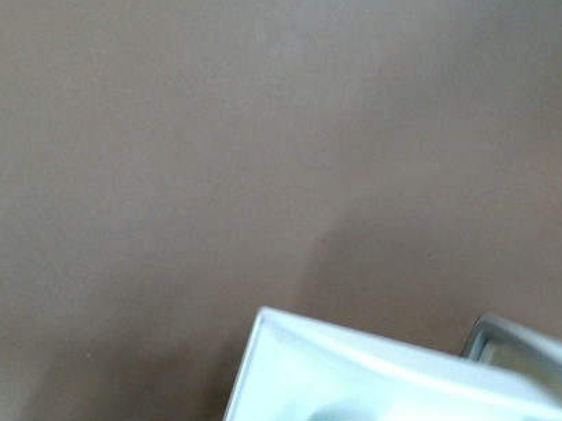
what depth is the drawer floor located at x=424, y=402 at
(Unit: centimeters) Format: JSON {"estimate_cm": 29.0}
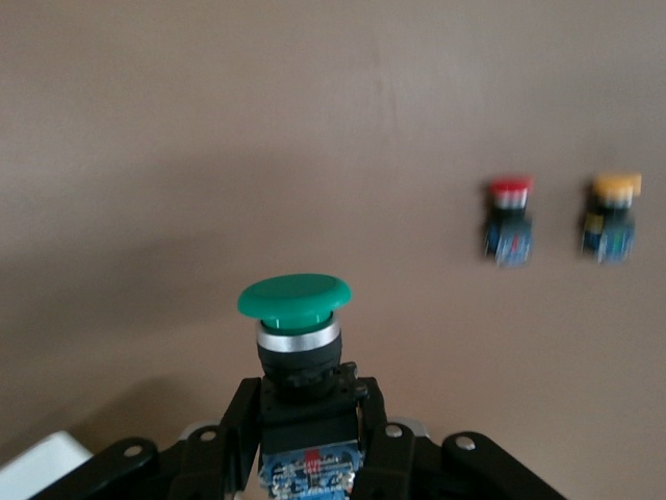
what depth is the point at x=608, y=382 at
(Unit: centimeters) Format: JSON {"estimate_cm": 46.9}
